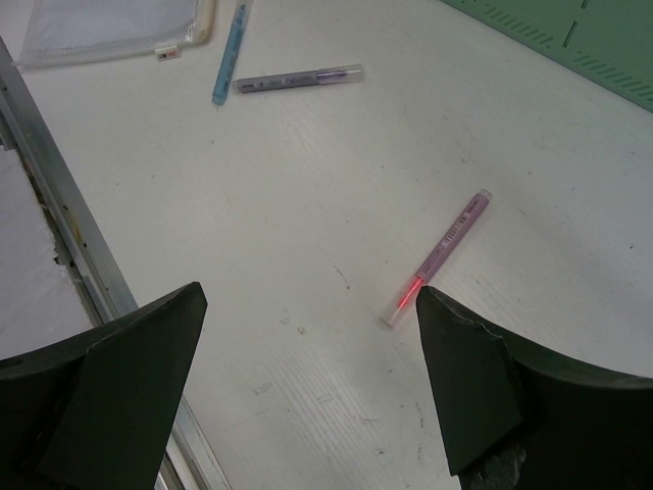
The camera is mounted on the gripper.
Q1. When the gripper slides sideways to push the blue pen at column 220, row 89, which side of the gripper leads, right or left, from the camera's view? Return JSON.
A1. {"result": "left"}

Q2. If this photo were rotated 180 degrees, which would then sit nearer the top edge, the pink pen at column 480, row 201 or the blue pen at column 220, row 89? Return JSON.
A2. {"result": "the pink pen"}

Q3. Would nudging the pink pen at column 480, row 201 leftward in the camera's view give it more room from the blue pen at column 220, row 89? Return JSON.
A3. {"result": "no"}

